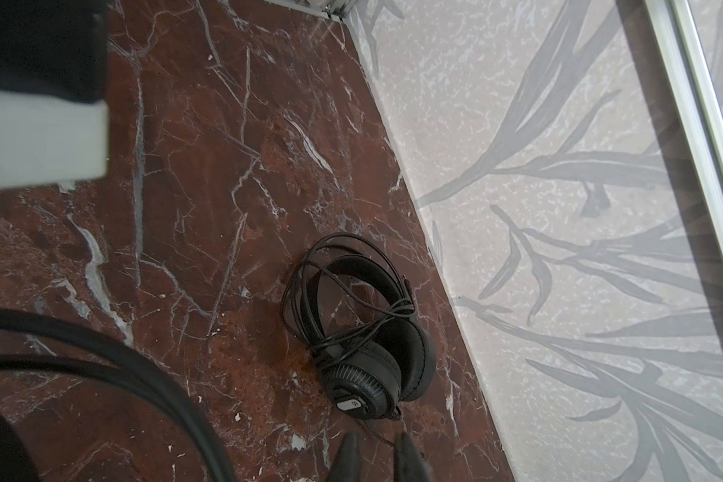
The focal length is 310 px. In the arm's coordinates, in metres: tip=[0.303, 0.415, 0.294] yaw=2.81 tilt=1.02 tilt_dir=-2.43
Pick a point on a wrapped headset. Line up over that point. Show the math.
Wrapped headset: pixel (363, 355)
Spot straight below the gripper: (182, 412)
Offset right in the picture ≈ 0.148 m
Offset up in the picture ≈ 0.051 m
Picture right, in the arm's axes = (cos(yaw), sin(yaw)) = (cos(2.81), sin(2.81)) = (-0.946, 0.326)
Picture up, in the arm's axes = (-sin(yaw), cos(yaw)) = (-0.326, -0.946)
Move = offset right * picture right + offset up * picture up = 0.148 * (-0.946, 0.326) + 0.051 * (-0.326, -0.946) = (-0.157, 0.000) m
New position = tip + move = (0.303, 0.415) + (-0.157, 0.000) = (0.146, 0.415) m
Distance to move = sqrt((-0.157)^2 + 0.000^2) = 0.157 m
Lined up before moving (within 0.02 m)? 0.157 >= 0.02, so no
